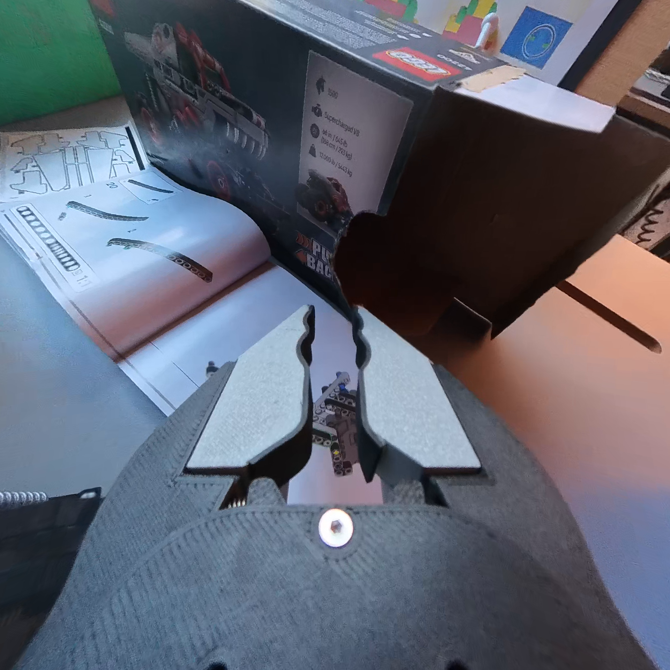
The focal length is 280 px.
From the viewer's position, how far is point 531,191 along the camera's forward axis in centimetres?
16.4

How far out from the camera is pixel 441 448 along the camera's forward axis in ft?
0.223

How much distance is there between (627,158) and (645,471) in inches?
7.82

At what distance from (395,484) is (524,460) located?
31mm

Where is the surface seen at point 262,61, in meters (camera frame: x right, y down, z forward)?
(-0.035, -0.132, 0.136)

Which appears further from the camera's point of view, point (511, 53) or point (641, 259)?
point (641, 259)

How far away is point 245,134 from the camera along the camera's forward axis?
0.563 feet

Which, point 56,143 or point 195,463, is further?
point 56,143

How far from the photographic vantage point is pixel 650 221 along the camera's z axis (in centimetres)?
163.0

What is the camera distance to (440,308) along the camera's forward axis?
21.5cm

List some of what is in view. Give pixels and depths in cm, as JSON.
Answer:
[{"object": "dark lego box", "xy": [253, 127], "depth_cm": 16.3}, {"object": "open instruction booklet", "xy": [152, 253], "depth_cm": 18.1}]

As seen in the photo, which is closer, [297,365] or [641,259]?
[297,365]

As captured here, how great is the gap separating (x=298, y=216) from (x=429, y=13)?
17.7 centimetres

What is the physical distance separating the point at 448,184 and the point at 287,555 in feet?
0.710

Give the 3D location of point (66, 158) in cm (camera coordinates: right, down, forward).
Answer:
(-25.0, -16.5, 26.2)

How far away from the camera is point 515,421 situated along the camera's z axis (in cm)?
19.4

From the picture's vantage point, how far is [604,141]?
0.434 ft

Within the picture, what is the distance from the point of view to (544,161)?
151 mm
